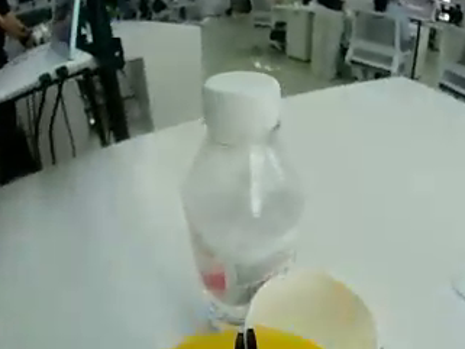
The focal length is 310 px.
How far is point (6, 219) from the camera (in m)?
0.312
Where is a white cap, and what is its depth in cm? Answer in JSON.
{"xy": [239, 99], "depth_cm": 10.9}
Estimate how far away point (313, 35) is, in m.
3.150
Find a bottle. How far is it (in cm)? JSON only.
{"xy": [242, 193], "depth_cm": 12.5}
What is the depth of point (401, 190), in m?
0.336
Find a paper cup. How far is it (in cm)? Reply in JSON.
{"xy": [306, 304], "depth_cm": 13.9}
